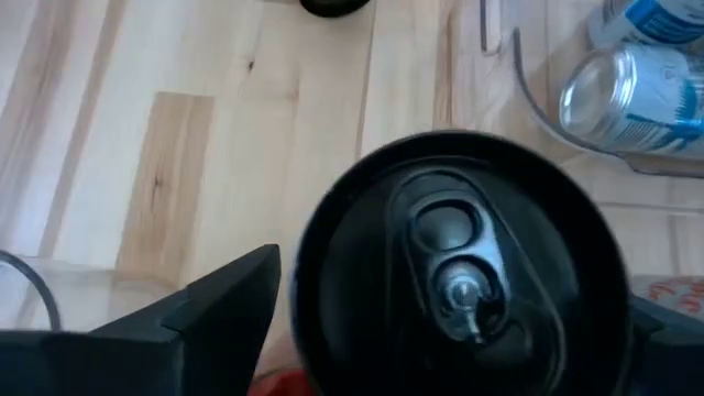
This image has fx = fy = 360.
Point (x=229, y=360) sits 7.6 centimeters from the camera.
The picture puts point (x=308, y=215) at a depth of 21.4 centimeters.
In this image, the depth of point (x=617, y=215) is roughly 22.4 centimeters.
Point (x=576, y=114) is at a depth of 21.4 centimeters.
